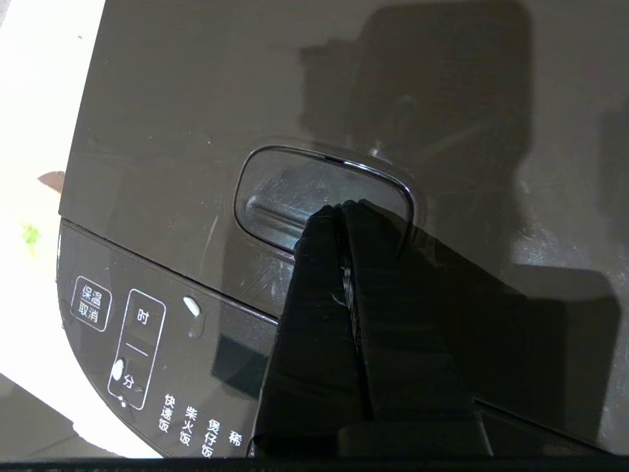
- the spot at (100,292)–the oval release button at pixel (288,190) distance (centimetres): 10
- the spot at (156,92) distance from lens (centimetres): 17
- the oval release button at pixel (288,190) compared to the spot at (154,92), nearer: oval release button at pixel (288,190)
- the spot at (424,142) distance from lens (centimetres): 13
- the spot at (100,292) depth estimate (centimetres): 18
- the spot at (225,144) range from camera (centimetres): 16
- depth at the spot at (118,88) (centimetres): 18
